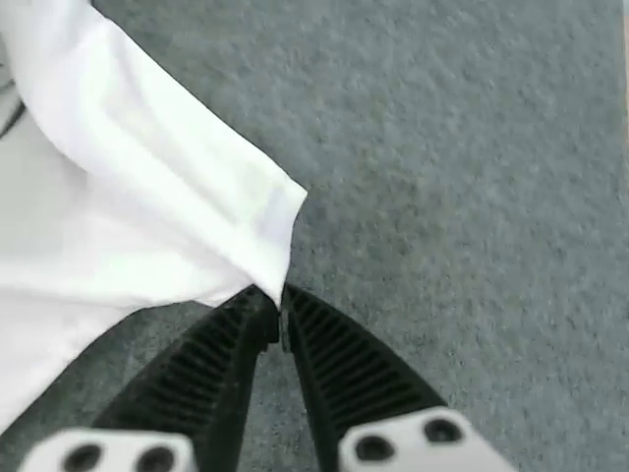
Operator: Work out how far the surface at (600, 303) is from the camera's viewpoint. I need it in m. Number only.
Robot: 0.355
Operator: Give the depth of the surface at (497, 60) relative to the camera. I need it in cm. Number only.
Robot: 35.4
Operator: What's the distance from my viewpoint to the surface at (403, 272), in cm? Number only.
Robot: 28.2
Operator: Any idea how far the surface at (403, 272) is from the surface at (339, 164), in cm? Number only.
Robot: 7.9
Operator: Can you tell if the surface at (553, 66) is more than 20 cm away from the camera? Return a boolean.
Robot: true
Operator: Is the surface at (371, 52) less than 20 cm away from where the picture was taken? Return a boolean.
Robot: false
